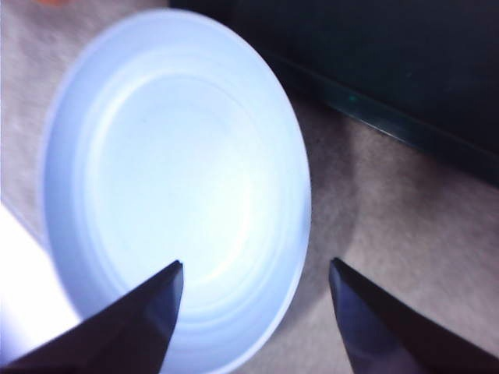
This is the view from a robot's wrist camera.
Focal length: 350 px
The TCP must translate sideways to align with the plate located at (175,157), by 49mm to the left.
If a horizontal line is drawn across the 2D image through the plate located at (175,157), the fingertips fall below it.
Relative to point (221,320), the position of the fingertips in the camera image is higher.
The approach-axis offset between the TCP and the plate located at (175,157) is 100mm.
